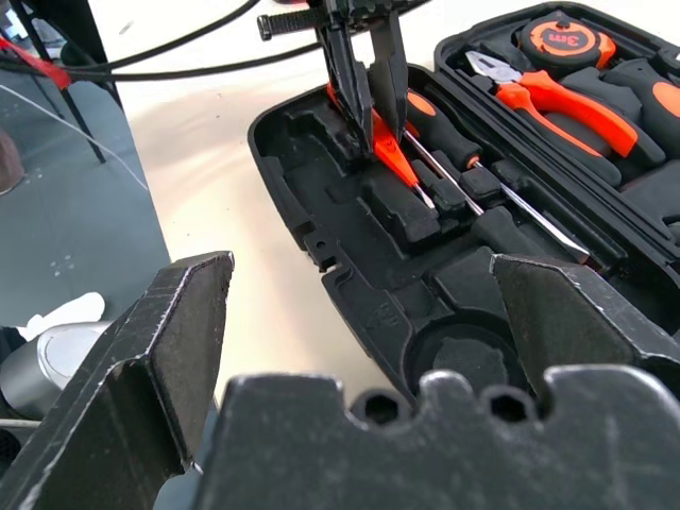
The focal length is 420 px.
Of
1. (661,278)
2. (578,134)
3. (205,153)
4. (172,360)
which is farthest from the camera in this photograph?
(205,153)

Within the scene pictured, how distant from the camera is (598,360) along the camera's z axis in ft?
0.21

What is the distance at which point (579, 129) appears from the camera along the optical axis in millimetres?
258

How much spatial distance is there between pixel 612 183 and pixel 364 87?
0.476ft

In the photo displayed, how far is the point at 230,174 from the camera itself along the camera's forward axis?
11.61 inches

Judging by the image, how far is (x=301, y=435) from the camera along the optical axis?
0.05 meters

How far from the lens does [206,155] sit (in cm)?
30.9

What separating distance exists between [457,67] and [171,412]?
1.050 feet

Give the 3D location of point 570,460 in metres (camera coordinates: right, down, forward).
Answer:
(0.024, 0.021, 0.043)

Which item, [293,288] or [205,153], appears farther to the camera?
[205,153]

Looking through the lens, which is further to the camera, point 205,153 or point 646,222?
point 205,153

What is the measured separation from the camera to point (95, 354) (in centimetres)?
6.0

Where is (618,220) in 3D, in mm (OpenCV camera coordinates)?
(142, -16, 210)

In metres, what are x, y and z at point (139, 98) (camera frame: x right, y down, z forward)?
(-0.167, -0.131, 0.357)

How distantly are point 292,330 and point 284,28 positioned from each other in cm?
17.0

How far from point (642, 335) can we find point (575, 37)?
0.31m

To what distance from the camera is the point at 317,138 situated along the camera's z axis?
0.28m

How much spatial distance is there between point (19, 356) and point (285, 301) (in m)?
0.24

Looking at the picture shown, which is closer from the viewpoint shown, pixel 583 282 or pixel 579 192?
pixel 583 282

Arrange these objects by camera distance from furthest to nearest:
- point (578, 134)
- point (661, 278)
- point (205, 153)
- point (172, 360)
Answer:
point (205, 153) → point (578, 134) → point (661, 278) → point (172, 360)

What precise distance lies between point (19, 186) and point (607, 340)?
6.255 feet

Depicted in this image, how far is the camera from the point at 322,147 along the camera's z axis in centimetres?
28.2

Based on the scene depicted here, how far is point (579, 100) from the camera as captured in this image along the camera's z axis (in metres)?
0.26
